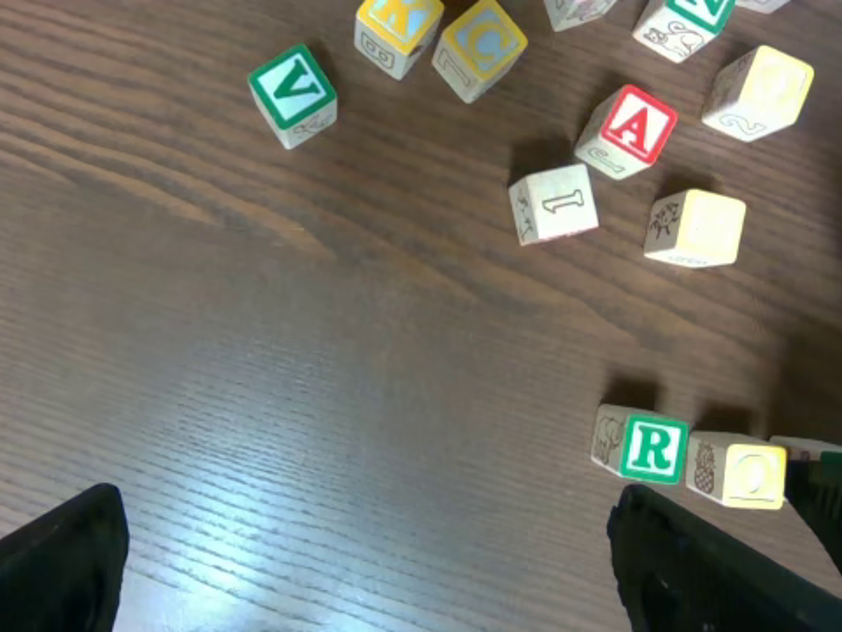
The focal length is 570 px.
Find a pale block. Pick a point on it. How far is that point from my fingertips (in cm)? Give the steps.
Where the fingertips would meet: pixel (357, 519), depth ≈ 9.5 cm
Pale block: pixel (735, 464), depth ≈ 26.5 cm
Forward = object depth − fingertip depth = 26.5 − 9.5 = 17.0 cm
Right of the fingertips ≈ 17.5 cm
Down from the fingertips ≈ 3.5 cm
Distance = √(forward² + right² + down²) = √(17.0² + 17.5² + 3.5²) = 24.6 cm
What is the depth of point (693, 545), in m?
0.072
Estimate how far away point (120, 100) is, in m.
0.280
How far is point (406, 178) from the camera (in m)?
0.287
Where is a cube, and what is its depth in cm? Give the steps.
Position in the image: (392, 53)
Edges: (355, 39), (432, 39)
Size in pixels = 432 − 355 = 77 px
True size ≈ 3.7 cm
Distance = focal length × true size ÷ size in pixels = 570 × 3.7 ÷ 77 = 27.4 cm
